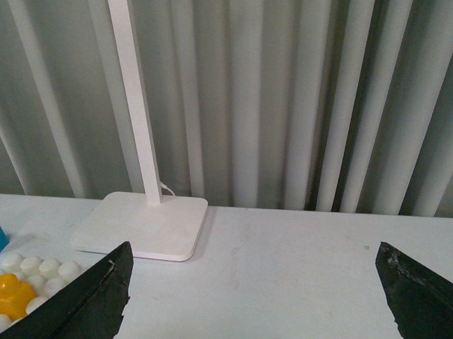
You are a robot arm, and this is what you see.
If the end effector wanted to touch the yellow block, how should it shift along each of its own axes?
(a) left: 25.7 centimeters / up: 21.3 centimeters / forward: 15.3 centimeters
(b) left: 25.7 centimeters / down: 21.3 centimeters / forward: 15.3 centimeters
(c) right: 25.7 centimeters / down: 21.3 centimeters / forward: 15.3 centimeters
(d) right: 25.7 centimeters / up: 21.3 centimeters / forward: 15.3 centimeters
(b)
